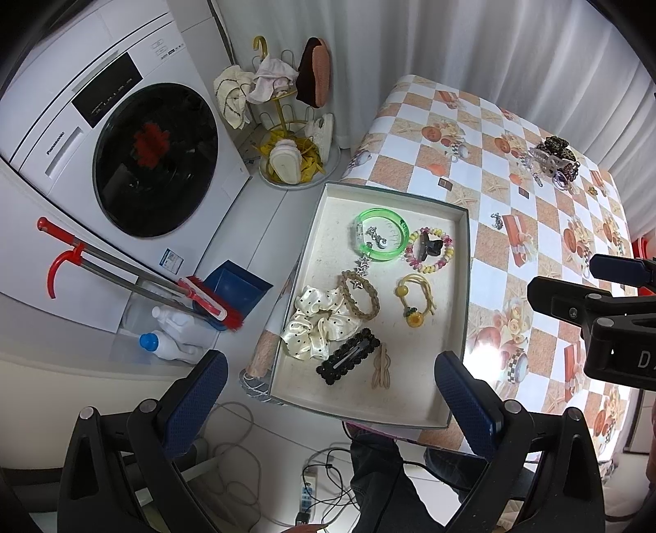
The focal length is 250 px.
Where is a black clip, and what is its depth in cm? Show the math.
Pixel: (349, 357)
Endpoints: (322, 378), (374, 334)
Span in the image = sqrt((374 - 322)**2 + (378 - 334)**2) = 68 px
Physical span ~ 8.2 cm
Depth = focal length * physical span / span in the image = 250 * 8.2 / 68 = 30.1 cm
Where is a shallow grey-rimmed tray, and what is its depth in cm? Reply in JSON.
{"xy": [410, 390], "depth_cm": 27.9}
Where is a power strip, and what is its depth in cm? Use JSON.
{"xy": [312, 488], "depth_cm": 66.5}
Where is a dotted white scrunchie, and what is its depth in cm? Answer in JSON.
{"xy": [312, 324], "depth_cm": 29.0}
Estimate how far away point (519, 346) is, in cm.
28.1
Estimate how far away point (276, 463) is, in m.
0.729
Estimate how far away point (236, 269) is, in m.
0.970
